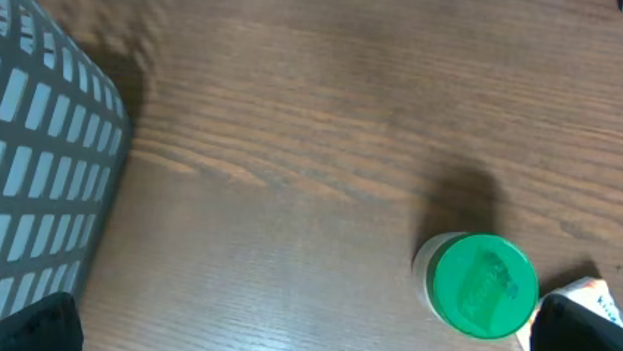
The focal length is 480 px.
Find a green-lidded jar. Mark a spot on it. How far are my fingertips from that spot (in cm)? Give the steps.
Where the fingertips would meet: pixel (297, 322), depth ~ 9.5 cm
Green-lidded jar: pixel (472, 270), depth ~ 30.2 cm
Forward = object depth - fingertip depth = 30.2 - 9.5 = 20.7 cm
Right of the fingertips ~ 10.9 cm
Down from the fingertips ~ 4.1 cm
Total distance = sqrt(forward**2 + right**2 + down**2) = sqrt(20.7**2 + 10.9**2 + 4.1**2) = 23.8 cm
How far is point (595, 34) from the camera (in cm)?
40.5
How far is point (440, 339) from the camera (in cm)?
37.6
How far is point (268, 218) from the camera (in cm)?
40.0
